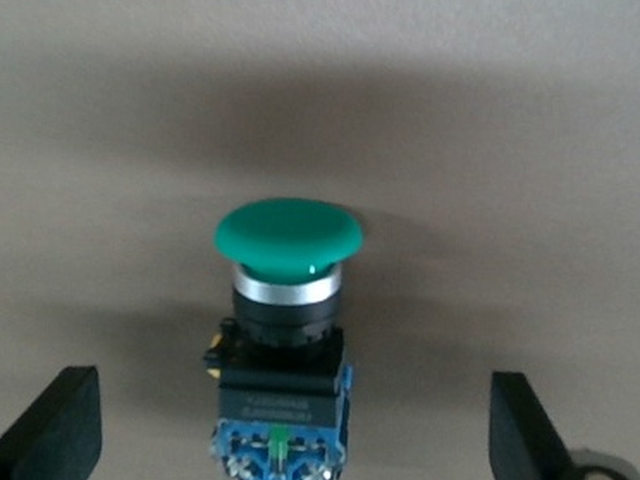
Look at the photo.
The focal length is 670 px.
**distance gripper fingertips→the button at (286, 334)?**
0.015 meters

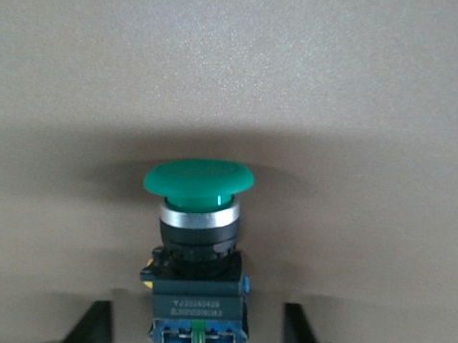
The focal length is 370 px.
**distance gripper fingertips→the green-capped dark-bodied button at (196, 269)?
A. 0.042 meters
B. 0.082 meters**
A. 0.042 meters

